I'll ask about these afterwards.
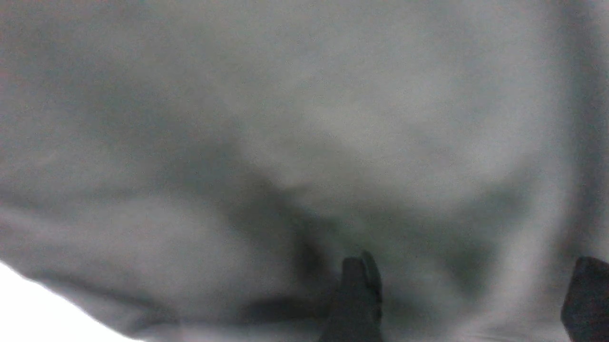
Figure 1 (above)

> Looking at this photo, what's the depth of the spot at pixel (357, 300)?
9.3 centimetres
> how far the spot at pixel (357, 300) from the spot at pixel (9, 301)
17.5 centimetres
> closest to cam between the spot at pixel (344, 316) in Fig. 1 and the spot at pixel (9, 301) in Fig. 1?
The spot at pixel (344, 316) in Fig. 1
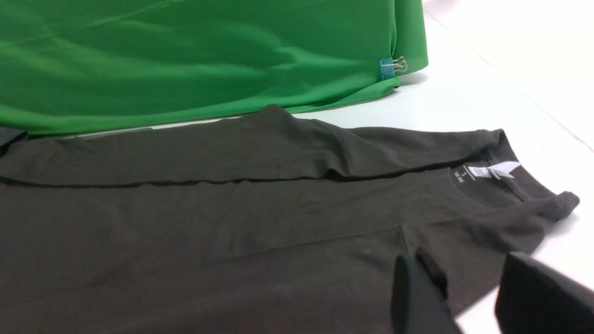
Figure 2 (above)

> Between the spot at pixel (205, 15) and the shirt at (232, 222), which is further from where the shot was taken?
The spot at pixel (205, 15)
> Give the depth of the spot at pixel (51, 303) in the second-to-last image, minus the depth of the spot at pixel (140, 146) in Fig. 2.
-43.0 centimetres
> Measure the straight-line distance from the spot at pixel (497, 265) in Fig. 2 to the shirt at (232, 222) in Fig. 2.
23.4 centimetres
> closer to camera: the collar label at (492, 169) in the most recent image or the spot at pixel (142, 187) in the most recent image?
The collar label at (492, 169) in the most recent image
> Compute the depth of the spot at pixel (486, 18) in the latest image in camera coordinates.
92.9 centimetres
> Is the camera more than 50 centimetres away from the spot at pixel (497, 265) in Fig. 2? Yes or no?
No
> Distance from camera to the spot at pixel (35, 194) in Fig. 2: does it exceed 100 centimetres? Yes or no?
No
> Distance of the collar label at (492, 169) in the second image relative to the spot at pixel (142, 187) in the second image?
38.3 centimetres
